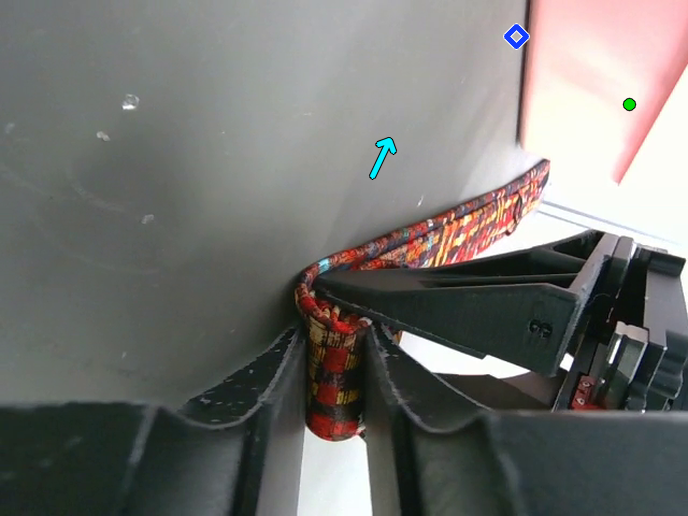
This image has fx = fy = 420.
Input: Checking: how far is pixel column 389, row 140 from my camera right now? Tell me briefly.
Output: Somewhere near 154 millimetres.
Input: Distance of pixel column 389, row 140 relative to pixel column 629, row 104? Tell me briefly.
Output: My estimate is 182 millimetres.
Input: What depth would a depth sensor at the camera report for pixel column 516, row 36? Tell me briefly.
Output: 234 millimetres.
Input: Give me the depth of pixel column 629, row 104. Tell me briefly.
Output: 244 millimetres.
